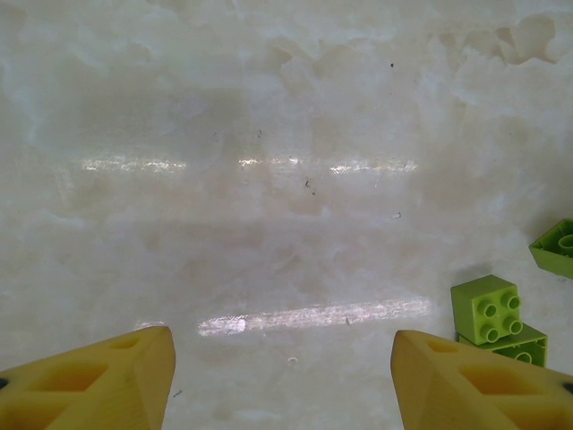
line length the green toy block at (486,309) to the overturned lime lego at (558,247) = 3 inches
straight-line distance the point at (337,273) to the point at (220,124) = 4 inches
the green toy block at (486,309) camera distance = 8 inches
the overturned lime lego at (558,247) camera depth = 9 inches
